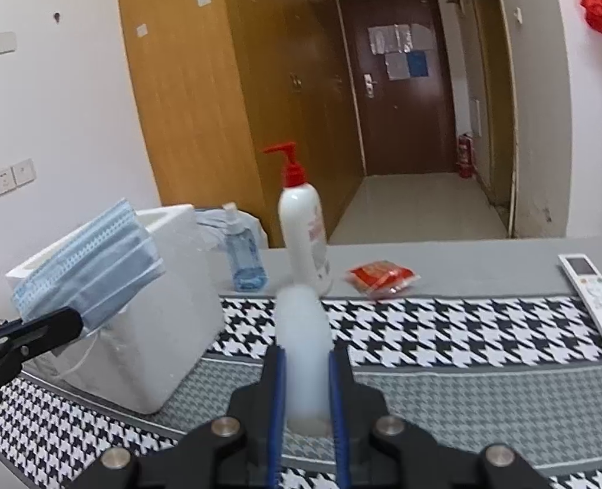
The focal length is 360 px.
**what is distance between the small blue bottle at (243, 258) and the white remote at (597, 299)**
~0.466 meters

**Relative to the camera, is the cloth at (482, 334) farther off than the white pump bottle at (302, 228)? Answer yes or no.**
no

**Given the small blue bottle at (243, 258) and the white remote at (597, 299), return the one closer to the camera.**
the white remote

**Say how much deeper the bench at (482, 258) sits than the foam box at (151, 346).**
~0.160 meters

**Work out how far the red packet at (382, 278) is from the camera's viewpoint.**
~0.438 meters

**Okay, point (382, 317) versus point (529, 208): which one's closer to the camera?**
point (382, 317)

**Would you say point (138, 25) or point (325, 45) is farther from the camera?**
point (325, 45)

